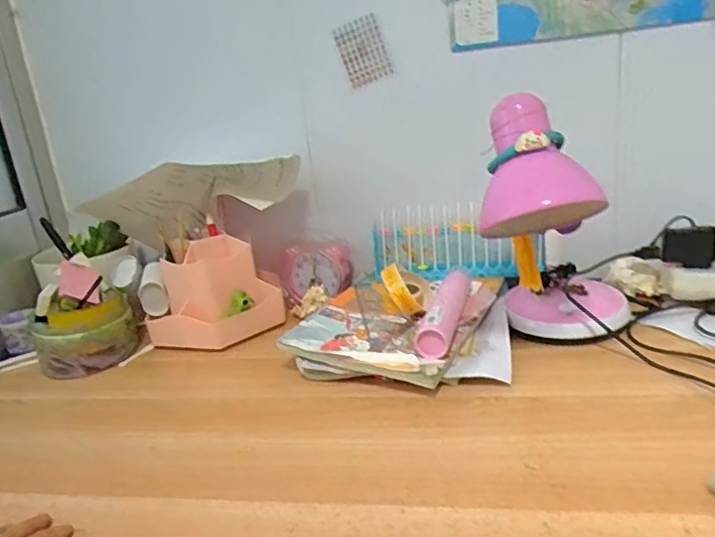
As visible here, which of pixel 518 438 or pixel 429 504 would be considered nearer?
pixel 429 504

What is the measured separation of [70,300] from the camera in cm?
71.9

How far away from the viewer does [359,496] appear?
1.498 ft

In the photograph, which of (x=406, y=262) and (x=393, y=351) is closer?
(x=393, y=351)

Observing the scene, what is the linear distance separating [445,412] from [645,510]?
18.8 centimetres

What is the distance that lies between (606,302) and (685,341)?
88 mm

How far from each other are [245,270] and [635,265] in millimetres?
495

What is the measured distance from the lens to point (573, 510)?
41.6 centimetres

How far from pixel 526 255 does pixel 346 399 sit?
0.801 ft

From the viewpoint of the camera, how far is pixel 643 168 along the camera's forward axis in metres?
0.761

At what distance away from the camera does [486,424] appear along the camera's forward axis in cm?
52.9

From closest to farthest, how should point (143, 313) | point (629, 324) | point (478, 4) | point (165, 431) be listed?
point (165, 431) < point (629, 324) < point (478, 4) < point (143, 313)

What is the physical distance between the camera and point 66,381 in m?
0.707

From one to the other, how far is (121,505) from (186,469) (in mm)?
59

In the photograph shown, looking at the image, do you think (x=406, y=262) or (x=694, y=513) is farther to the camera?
(x=406, y=262)

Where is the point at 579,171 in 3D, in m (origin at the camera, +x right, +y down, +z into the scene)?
(0.198, -0.087, 0.526)

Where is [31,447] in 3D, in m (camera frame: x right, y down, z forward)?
(-0.322, 0.176, 0.580)

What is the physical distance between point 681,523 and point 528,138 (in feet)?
1.038

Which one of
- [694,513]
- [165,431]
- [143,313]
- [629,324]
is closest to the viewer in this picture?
[694,513]

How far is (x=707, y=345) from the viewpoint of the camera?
611 mm

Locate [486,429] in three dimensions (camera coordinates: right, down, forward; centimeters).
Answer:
(11.4, 14.2, 52.1)

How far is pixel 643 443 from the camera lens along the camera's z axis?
0.478 metres

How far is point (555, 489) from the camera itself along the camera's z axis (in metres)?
0.439
